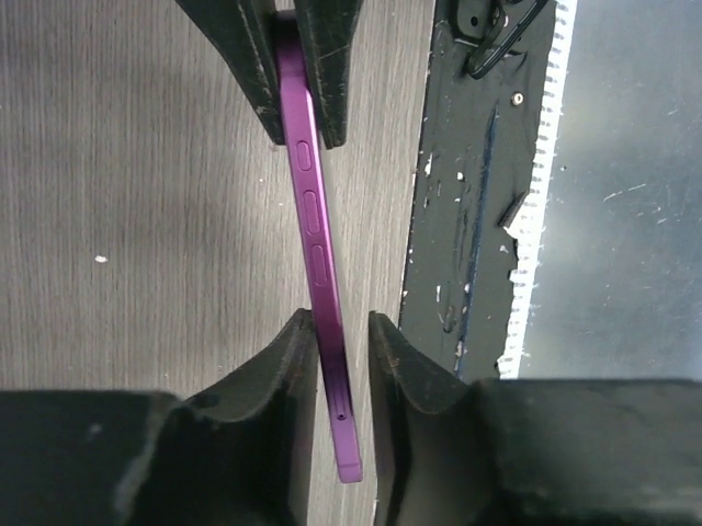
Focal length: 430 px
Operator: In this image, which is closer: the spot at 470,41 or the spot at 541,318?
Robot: spot at 470,41
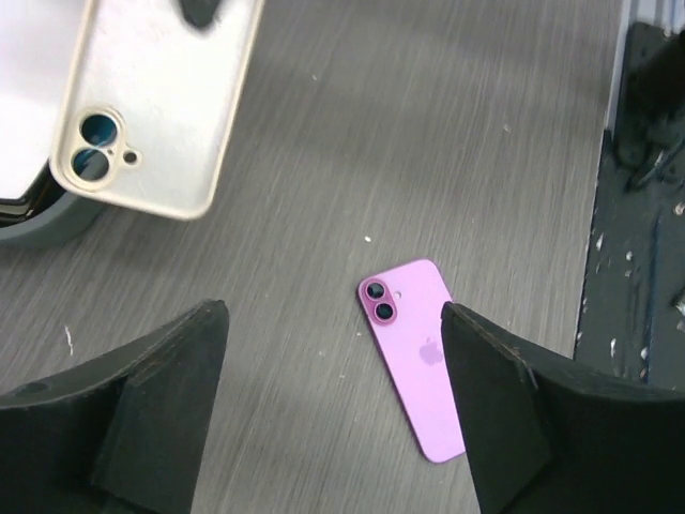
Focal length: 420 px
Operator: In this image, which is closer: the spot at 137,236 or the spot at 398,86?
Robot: spot at 137,236
